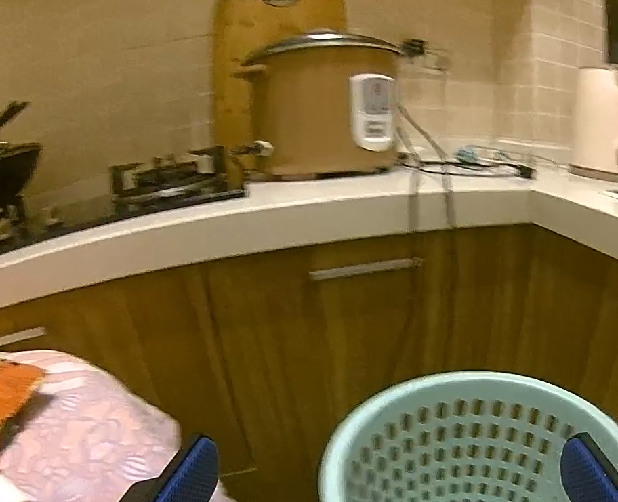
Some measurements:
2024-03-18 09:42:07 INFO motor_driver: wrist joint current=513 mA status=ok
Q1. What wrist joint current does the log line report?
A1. The log line reports a wrist joint current of 513 mA.

Q2. Checking: how far is the light-blue perforated basket near <463, 495> from my camera right now? Measure in inches.
A2. 16.1 inches

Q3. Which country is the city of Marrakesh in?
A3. Marrakesh is in Morocco.

Q4. Taking depth into account, what's the distance between the light-blue perforated basket near <463, 495> and the point near <608, 119>? Measure in inches.
A4. 27.6 inches

Q5. Tell me how far it is between pixel <378, 158> and the rice cooker near <327, 109>. Measure in inches.
A5. 4.5 inches

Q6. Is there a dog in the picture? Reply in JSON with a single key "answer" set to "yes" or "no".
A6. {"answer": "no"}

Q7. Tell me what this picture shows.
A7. It shows a kitchen with wooden cabinets and a pale countertop holding a large cooker and a gas stove, with a perforated basket and a pink patterned cloth in front.

